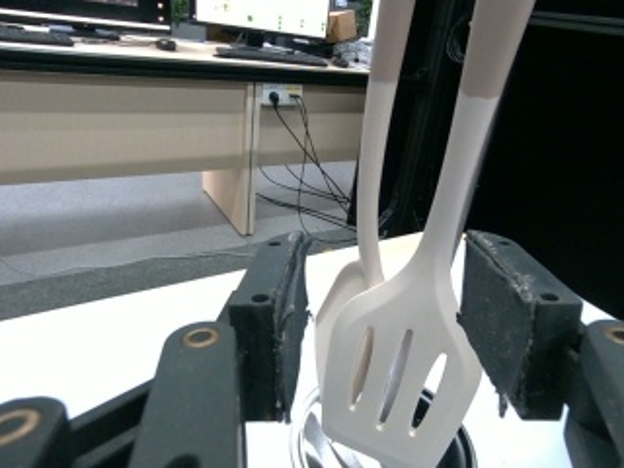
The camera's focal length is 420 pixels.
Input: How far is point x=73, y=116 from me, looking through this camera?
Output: approx. 147.9cm
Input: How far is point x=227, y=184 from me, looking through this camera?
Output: approx. 210.9cm
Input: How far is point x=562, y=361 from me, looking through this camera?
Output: approx. 7.2cm
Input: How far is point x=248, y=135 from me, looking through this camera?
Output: approx. 179.2cm
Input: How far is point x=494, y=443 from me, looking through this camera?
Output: approx. 34.1cm
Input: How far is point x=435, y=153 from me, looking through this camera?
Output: approx. 156.8cm
